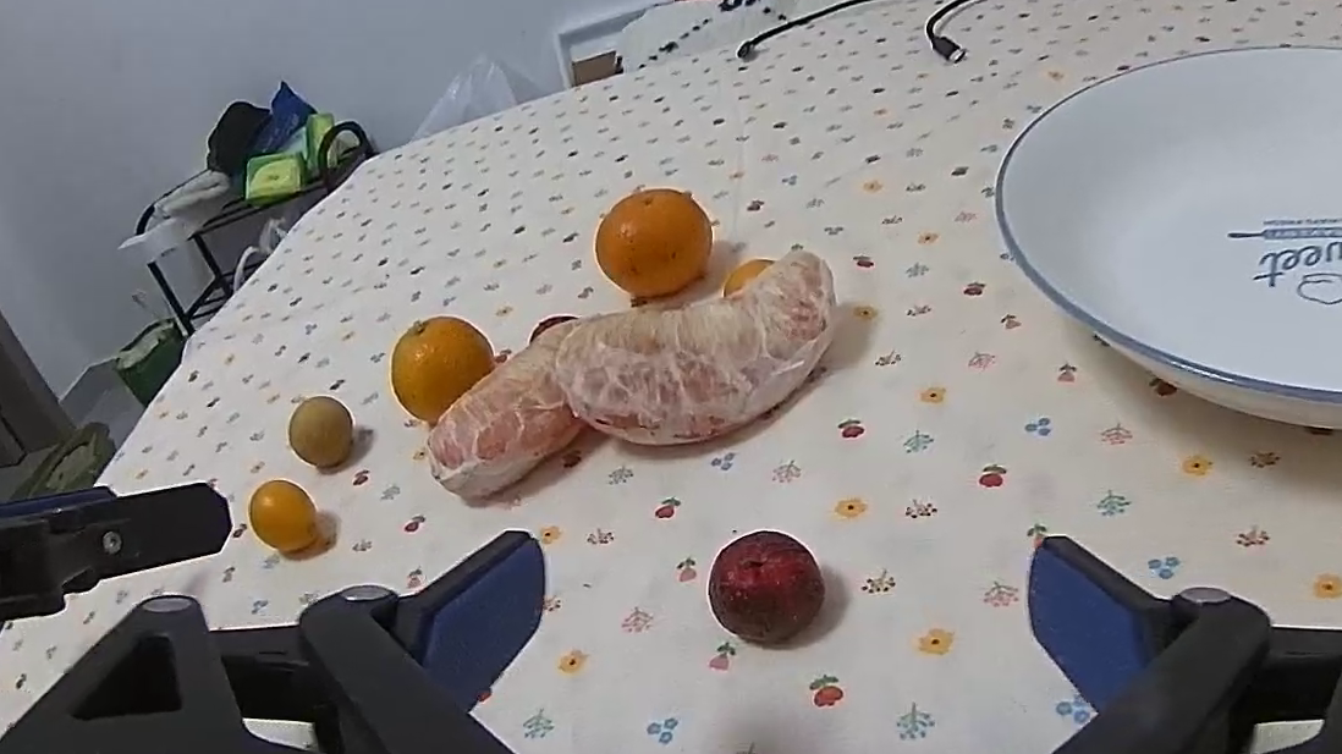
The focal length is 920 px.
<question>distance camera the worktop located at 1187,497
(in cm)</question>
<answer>20.5</answer>
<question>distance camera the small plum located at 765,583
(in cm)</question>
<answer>19.9</answer>
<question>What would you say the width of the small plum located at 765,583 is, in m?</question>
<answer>0.027</answer>
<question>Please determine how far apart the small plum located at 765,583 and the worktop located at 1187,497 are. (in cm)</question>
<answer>10.4</answer>
